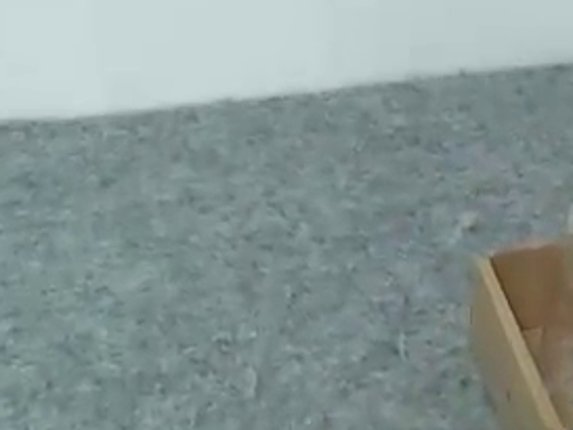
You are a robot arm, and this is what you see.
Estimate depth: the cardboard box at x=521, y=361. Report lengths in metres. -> 0.286 m
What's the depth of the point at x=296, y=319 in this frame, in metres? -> 0.357 m
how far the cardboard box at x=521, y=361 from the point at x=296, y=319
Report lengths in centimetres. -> 9.9 cm
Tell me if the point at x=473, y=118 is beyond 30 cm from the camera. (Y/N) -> Y
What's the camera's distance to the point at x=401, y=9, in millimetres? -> 447 mm
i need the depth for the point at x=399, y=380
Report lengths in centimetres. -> 33.5 cm
